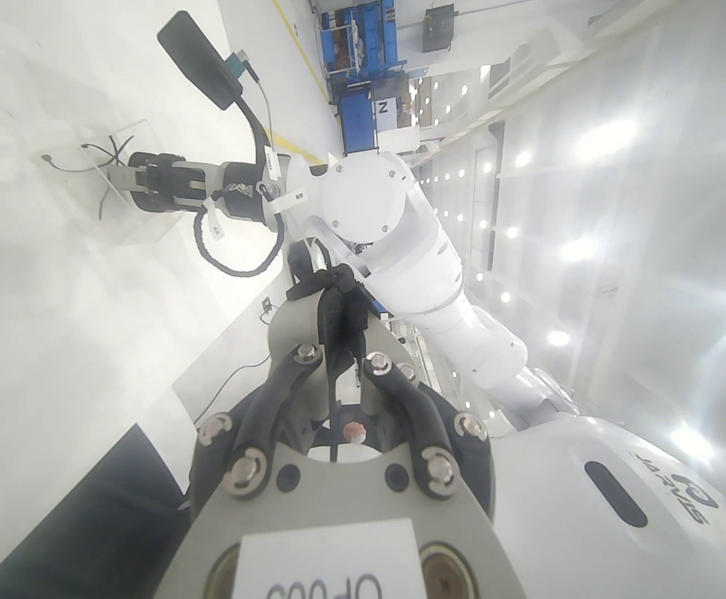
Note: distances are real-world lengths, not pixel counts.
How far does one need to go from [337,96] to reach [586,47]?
152.74 inches

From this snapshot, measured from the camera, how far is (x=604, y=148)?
3518mm

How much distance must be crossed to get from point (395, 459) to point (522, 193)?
5968mm

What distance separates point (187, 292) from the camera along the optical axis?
358 mm

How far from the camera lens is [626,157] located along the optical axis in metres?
3.321

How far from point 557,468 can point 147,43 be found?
76.6cm

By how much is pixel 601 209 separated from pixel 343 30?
16.058ft

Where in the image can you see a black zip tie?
[340, 329]

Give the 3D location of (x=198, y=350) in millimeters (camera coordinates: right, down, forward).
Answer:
(-222, 79, 374)

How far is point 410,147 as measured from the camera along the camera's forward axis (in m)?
5.763

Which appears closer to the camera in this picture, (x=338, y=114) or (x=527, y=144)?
(x=527, y=144)

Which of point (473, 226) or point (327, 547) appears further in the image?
point (473, 226)

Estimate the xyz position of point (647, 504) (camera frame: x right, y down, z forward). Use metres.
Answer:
(0.331, 0.230, 0.281)

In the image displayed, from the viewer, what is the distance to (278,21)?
267.6 centimetres

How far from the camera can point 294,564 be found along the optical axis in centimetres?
4.6

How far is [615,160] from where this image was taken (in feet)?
11.235

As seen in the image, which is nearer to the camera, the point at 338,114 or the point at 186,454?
the point at 186,454

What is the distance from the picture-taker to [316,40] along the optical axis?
413.8cm
